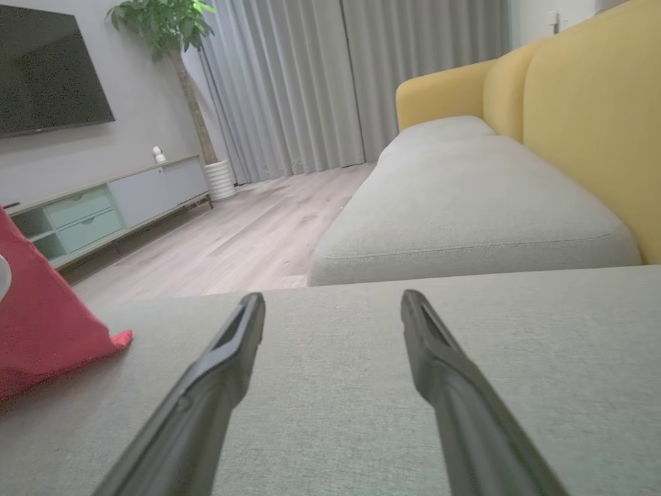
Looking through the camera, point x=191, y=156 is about 303.1 centimetres away.
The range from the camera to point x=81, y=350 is 36.2 centimetres.
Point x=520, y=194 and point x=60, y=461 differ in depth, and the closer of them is point x=60, y=461.
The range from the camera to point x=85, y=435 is 27.2 centimetres.
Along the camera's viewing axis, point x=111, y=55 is 273.4 centimetres out.
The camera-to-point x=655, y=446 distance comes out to 17.0 centimetres.
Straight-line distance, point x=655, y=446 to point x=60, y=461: 41.0 centimetres.
